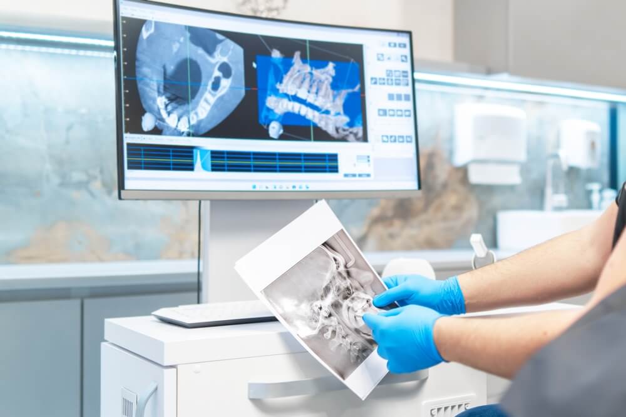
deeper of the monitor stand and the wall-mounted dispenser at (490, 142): The wall-mounted dispenser
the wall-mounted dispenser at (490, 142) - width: 0.3m
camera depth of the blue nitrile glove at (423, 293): 1.9m
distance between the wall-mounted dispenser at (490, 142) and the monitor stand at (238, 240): 1.5m
